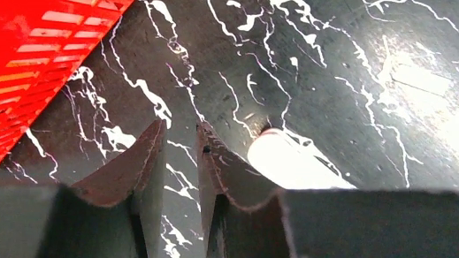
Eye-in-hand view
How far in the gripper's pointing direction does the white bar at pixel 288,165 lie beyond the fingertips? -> about 3.0 centimetres
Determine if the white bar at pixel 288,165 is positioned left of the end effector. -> no
